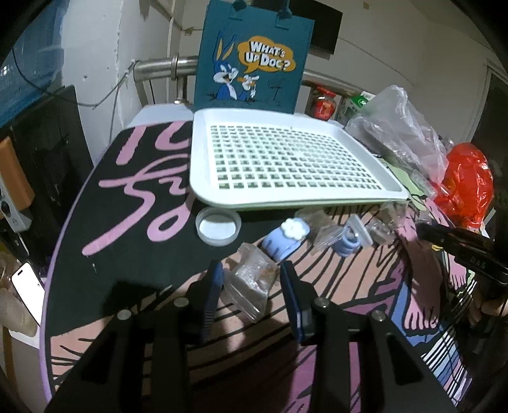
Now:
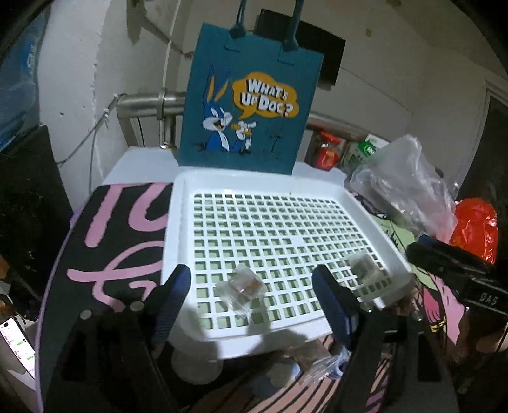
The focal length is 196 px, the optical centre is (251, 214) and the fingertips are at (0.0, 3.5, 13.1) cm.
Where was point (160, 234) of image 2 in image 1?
[183, 150]
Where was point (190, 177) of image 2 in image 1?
[207, 113]
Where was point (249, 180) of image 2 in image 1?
[256, 116]
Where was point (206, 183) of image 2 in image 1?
[221, 117]
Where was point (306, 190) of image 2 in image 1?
[305, 126]
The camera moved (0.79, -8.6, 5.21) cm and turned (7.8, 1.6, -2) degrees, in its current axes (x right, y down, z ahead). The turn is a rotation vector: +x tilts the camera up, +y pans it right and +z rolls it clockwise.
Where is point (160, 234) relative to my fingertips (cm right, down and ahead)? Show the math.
Same point in image 1: (183, 150)
Lens distortion: too large to triangulate
Depth by eye ≈ 22.3 cm
Right of the camera ≈ -11.4 cm
Down from the camera ≈ 2.4 cm
From the fingertips = (right, down, depth) − fingertips = (-11.4, 2.4, 22.3) − (0.0, 3.5, 13.1) = (-11.4, -1.1, 9.2) cm
Between the fingers? no
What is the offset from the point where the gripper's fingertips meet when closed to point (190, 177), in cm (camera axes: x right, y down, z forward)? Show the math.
Same point in image 1: (207, 113)
Lens distortion: too large to triangulate
Depth by eye ≈ 27.9 cm
Right of the camera ≈ -9.2 cm
Down from the camera ≈ -5.6 cm
From the fingertips = (right, down, depth) − fingertips = (-9.2, -5.6, 27.9) − (0.0, 3.5, 13.1) = (-9.2, -9.1, 14.8) cm
Between the fingers? no
